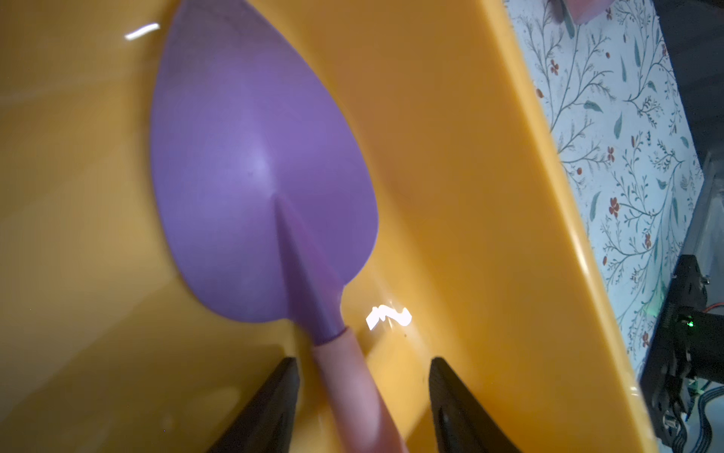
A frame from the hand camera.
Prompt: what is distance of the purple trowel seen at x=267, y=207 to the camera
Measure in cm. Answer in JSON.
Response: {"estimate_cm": 9.0}

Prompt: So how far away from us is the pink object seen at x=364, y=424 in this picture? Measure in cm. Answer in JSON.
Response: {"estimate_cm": 8.3}

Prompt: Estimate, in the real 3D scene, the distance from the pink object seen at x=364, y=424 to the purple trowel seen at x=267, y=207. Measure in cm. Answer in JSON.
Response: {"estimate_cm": 7.6}

